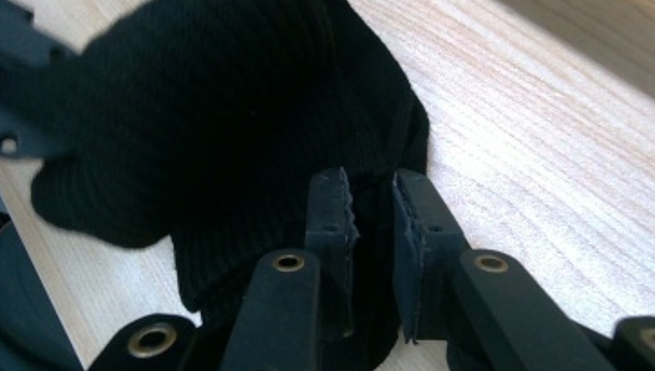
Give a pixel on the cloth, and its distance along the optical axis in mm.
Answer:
[196, 95], 74 mm

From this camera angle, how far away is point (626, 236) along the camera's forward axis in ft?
0.332

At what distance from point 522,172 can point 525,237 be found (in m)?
0.019

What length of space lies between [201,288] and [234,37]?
0.057 m

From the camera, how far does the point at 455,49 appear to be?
0.418ft

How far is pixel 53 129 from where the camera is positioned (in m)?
0.075

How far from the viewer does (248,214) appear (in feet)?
0.321

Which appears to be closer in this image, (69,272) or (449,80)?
(449,80)

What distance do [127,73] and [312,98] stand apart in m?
0.043

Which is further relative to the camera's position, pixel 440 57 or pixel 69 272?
pixel 69 272

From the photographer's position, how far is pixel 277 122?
0.101 metres

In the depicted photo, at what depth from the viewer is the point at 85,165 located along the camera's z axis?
0.263ft

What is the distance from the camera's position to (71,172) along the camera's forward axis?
81 millimetres

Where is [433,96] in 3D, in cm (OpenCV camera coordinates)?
(3.4, -2.9, 12.6)

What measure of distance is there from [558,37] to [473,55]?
2.5 cm

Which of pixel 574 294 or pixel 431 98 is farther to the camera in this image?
pixel 431 98

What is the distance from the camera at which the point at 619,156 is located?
0.346 ft

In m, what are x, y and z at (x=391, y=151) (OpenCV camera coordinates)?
(0.017, -0.009, 0.102)
